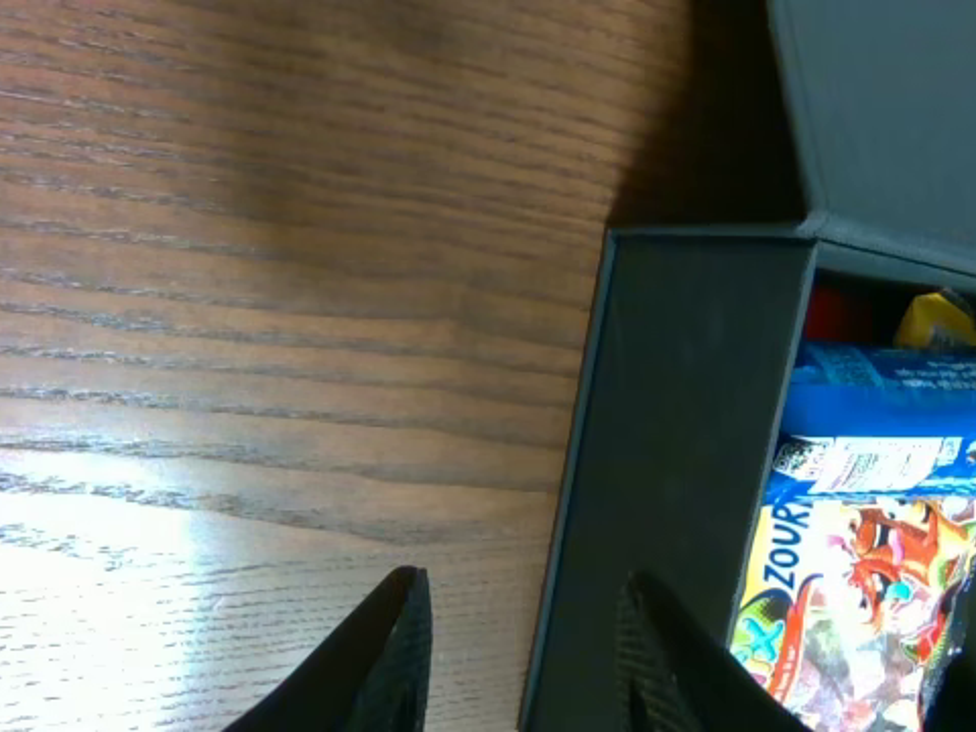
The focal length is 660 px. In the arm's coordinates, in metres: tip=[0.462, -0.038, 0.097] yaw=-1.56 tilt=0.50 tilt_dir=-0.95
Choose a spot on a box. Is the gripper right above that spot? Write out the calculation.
Box: pixel (680, 468)
Spot straight below the gripper: (368, 422)
Error right in the picture ≈ 0.069 m
Error up in the picture ≈ -0.006 m
Picture right, in the arm's axes = (cos(yaw), sin(yaw)) = (cos(-1.56), sin(-1.56)) = (0.011, -1.000)
Picture up, in the arm's axes = (-sin(yaw), cos(yaw)) = (1.000, 0.011)
Move = error right × picture right + error up × picture up = 0.069 × (0.011, -1.000) + (-0.006) × (1.000, 0.011) = (-0.005, -0.069) m
Target = tip + move = (0.462, -0.038) + (-0.005, -0.069) = (0.457, -0.107) m
Length of the move = √((-0.005)² + (-0.069)²) = 0.069 m
Lined up (within 0.02 m)? 0.069 ≥ 0.02, so no
